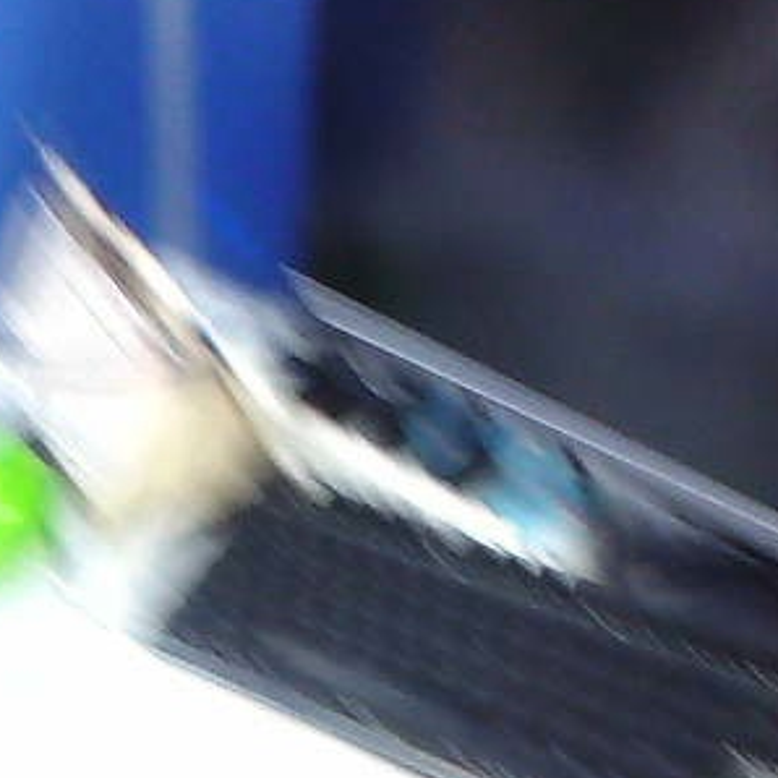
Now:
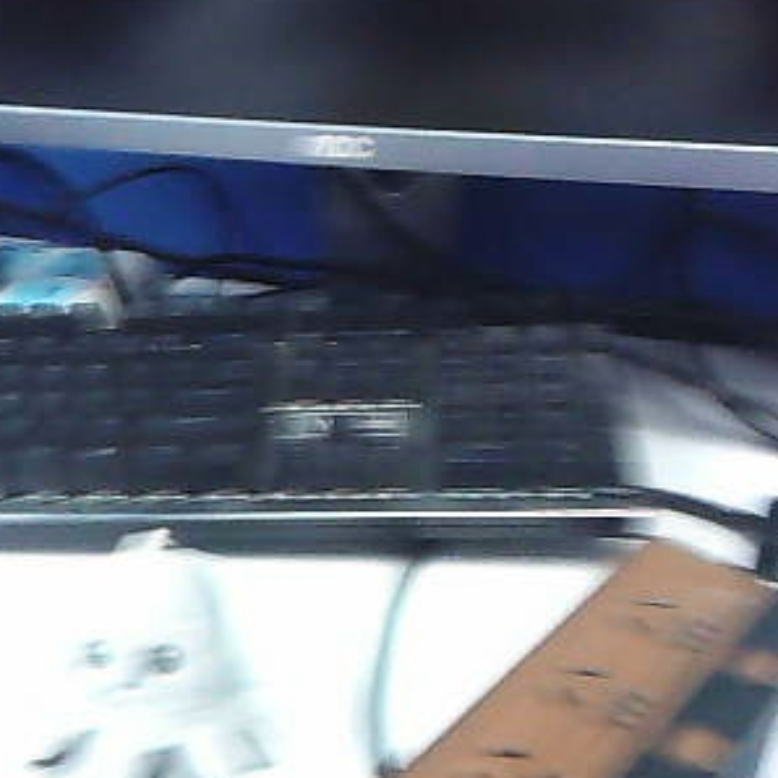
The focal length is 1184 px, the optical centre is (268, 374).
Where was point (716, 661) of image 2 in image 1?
out of view
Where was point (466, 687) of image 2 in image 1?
out of view
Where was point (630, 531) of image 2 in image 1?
out of view
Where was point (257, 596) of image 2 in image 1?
out of view
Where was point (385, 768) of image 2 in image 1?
out of view
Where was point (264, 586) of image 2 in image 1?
out of view
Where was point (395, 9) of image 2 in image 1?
out of view
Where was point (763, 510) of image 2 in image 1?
out of view
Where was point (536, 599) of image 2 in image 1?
out of view
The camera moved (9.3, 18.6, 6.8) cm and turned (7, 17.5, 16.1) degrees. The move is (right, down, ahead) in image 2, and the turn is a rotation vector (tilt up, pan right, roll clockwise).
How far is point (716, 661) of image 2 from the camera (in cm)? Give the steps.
In image 1: out of view, so can't triangulate
Depth ≈ 35.4 cm
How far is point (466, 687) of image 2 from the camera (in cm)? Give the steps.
In image 1: out of view, so can't triangulate
Depth ≈ 39.5 cm
